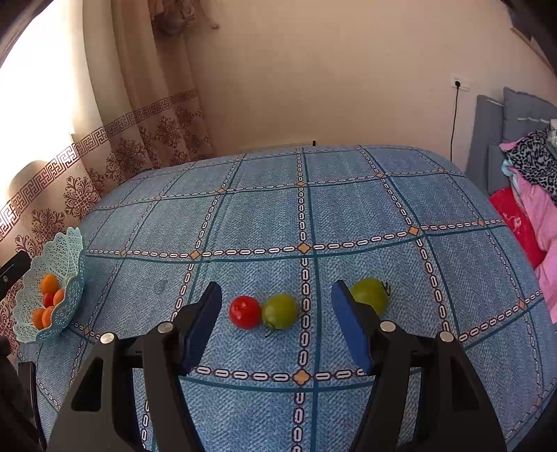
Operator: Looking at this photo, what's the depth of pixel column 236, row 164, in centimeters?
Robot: 41.1 centimeters.
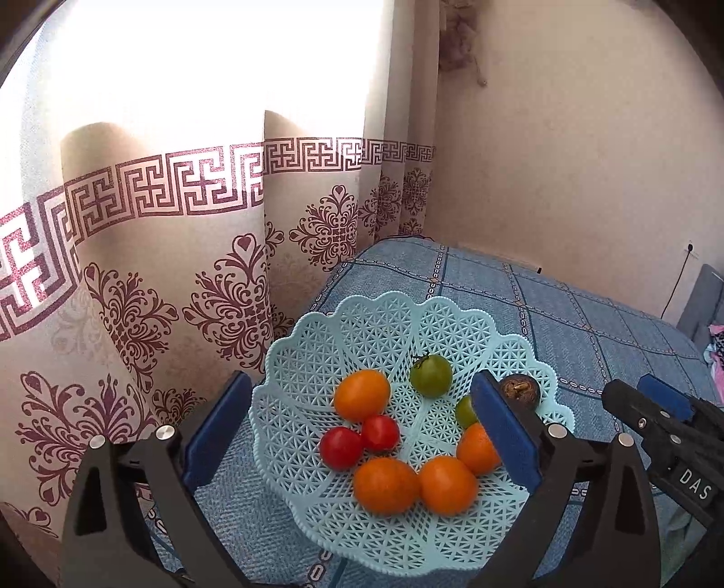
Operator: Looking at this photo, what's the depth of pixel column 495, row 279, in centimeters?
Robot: 40.1 centimeters.
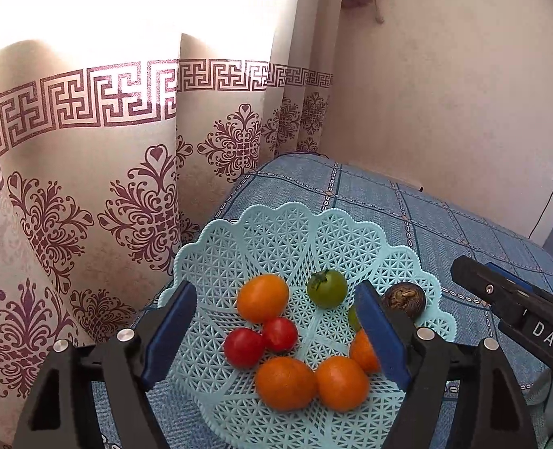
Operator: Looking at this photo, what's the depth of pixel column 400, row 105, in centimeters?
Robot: 96.8 centimeters.
